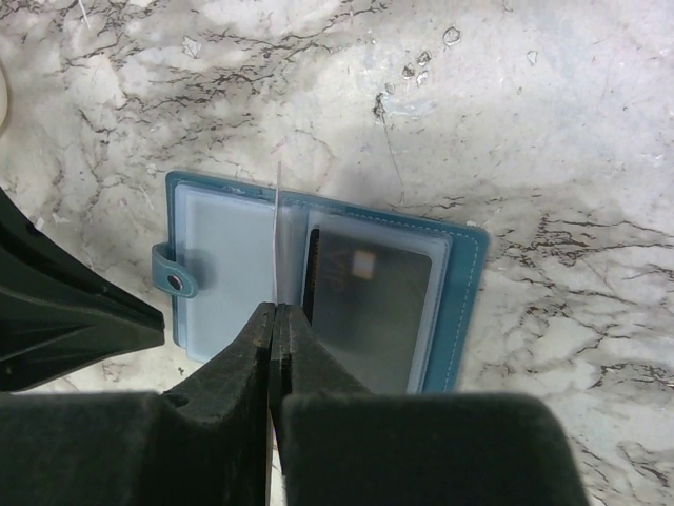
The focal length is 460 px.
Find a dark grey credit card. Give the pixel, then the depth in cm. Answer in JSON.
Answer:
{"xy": [371, 300], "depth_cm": 19.5}

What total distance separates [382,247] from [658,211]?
0.303ft

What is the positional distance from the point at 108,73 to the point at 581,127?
0.745ft

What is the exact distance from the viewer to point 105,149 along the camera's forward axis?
9.99 inches

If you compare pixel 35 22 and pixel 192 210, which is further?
pixel 35 22

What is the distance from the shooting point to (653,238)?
159 millimetres

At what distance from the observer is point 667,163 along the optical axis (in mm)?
152

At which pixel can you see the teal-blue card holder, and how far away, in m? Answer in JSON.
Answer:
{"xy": [464, 306], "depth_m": 0.186}

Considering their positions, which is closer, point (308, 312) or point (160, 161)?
point (308, 312)

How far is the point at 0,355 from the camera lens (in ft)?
0.625

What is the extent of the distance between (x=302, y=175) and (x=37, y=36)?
0.192 m

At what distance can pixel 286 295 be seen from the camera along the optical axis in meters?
0.208

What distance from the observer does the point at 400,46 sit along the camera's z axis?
0.572ft

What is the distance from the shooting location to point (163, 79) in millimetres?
224

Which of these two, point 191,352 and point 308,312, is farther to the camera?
point 191,352

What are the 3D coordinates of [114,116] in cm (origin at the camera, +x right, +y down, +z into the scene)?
(-12.4, -7.6, 24.5)

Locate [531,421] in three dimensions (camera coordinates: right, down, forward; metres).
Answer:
(0.014, 0.012, 0.034)

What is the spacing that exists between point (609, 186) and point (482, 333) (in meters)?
0.071

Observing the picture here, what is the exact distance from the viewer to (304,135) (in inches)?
7.88
